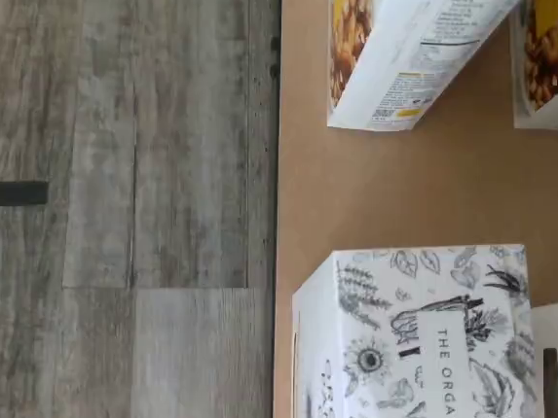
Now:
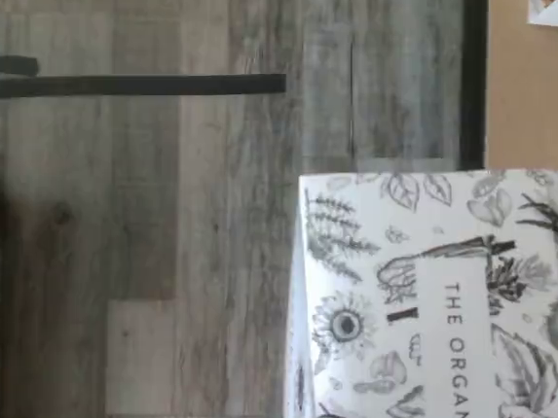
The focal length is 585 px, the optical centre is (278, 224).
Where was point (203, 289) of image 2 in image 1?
out of view
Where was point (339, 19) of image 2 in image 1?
[121, 117]
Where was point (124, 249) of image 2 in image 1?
out of view
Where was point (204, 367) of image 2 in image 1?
out of view
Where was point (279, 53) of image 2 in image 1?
[41, 156]
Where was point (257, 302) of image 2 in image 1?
out of view
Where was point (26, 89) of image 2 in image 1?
out of view
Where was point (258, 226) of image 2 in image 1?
out of view
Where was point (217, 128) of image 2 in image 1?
out of view
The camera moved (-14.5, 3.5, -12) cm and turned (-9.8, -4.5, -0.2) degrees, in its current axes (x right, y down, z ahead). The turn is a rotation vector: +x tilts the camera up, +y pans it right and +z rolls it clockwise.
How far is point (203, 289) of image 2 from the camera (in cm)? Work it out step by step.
Match in image 1: out of view, so can't triangulate
Depth by eye ≈ 56.0 cm
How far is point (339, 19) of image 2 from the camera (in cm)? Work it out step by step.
Match in image 1: (121, 117)
Lens distortion: small
With the camera's turn undone = (121, 117) rotated by (9.8, 4.5, 0.2) degrees = (164, 12)
Disparity in x = 164 - 339 = -175 px
Pixels from centre = 164 - 278 = -114 px
Depth = (focal length × move right - pixels from centre × move ahead) / disparity = (585 × (-14.5) - (-114) × (-12)) / (-175) = (-8482.5 - 1368) / (-175) = -9850.5 / (-175) = 56.3 cm
